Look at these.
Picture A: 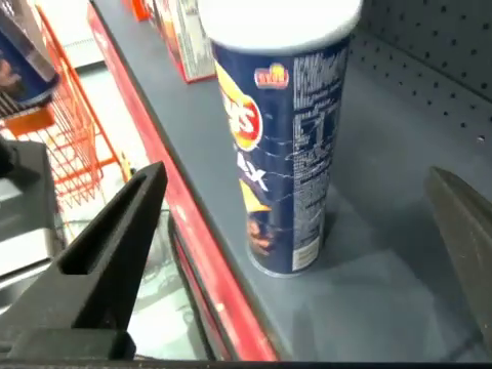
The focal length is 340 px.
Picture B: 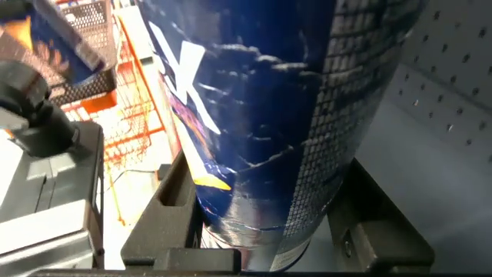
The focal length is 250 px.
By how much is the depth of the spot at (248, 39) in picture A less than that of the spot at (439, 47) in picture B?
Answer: 0.141 metres.
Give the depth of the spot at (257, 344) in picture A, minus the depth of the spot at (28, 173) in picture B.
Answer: -0.168 metres.
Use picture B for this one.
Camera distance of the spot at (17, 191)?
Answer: Approximately 0.412 metres.
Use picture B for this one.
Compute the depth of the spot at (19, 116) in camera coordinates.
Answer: Approximately 0.387 metres.
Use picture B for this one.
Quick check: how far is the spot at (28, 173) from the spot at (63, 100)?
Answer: Approximately 0.258 metres.
